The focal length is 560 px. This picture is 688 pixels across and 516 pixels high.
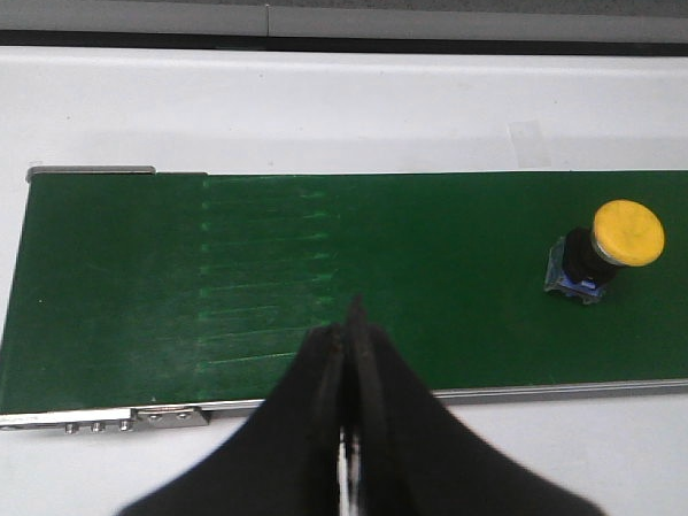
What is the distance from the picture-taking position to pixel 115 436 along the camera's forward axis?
36.8cm

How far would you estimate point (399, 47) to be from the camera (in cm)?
51.7

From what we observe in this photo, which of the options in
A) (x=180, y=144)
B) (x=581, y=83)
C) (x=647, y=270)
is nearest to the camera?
(x=647, y=270)

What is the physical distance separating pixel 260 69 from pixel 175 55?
0.242 ft

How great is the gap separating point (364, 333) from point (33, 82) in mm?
467

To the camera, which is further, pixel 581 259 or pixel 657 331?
pixel 657 331

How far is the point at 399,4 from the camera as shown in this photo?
0.451 m

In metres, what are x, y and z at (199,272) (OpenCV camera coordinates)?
(-0.089, 0.009, 0.348)

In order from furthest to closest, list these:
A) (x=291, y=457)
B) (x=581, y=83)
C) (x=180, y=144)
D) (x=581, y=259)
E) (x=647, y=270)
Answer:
(x=581, y=83)
(x=180, y=144)
(x=647, y=270)
(x=581, y=259)
(x=291, y=457)

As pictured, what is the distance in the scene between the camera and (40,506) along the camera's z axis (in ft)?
1.143

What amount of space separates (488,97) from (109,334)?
37.2 cm

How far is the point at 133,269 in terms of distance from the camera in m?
0.344

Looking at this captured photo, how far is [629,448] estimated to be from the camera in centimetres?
40.0

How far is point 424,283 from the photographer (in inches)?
14.18

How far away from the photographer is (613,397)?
0.413 metres

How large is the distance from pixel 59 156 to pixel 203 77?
5.25 inches

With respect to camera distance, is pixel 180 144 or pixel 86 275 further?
pixel 180 144

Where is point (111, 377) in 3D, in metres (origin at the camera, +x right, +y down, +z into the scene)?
(-0.130, 0.066, 0.319)

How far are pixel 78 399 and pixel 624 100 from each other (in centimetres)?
50.6

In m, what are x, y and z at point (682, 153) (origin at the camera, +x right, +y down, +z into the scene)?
(0.302, -0.094, 0.505)

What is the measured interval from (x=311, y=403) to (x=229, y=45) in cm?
47.6

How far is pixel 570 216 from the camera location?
1.275ft

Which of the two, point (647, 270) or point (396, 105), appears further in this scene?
point (396, 105)
